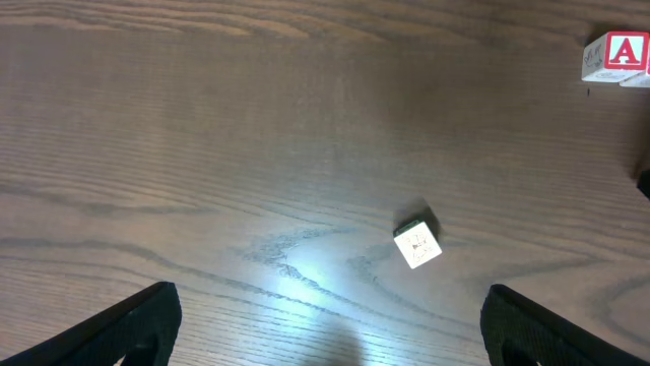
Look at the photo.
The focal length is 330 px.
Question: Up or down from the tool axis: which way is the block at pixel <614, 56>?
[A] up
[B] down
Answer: [A]

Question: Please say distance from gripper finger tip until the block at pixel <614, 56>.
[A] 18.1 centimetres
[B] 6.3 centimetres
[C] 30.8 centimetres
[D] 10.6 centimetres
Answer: [C]

